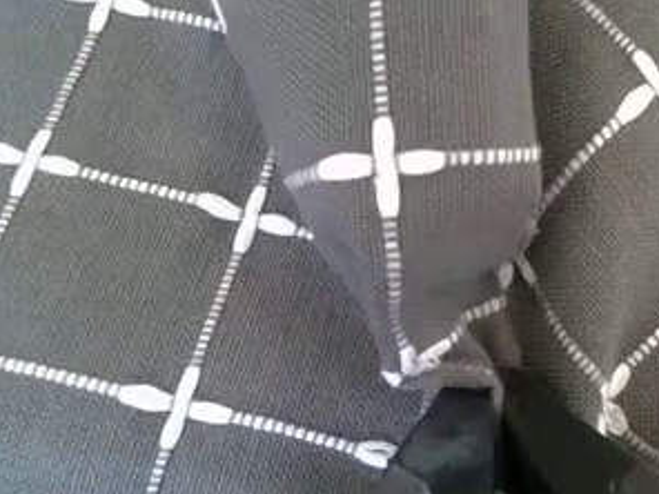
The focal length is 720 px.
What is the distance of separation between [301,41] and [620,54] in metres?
0.054

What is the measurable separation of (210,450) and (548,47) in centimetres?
8.3

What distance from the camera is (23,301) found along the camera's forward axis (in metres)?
0.109

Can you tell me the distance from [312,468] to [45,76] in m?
0.074

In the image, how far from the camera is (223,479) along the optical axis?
0.336 ft

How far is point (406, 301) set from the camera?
0.325 ft

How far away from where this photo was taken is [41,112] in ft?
0.391

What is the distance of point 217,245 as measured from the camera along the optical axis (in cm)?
11.2

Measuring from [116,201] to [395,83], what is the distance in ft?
0.154

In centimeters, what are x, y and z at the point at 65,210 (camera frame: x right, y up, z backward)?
(-3.9, 0.5, -11.4)

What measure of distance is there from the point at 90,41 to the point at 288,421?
6.9 cm

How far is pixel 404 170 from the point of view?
0.095 m

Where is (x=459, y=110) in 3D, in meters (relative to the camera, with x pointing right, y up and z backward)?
(0.018, 0.018, -0.096)

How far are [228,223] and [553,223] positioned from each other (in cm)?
5.0

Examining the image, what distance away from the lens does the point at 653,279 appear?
0.344ft

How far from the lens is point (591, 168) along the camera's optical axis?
0.363 ft

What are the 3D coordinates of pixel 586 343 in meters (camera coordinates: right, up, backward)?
(0.038, -0.014, -0.102)

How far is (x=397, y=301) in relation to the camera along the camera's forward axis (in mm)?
99
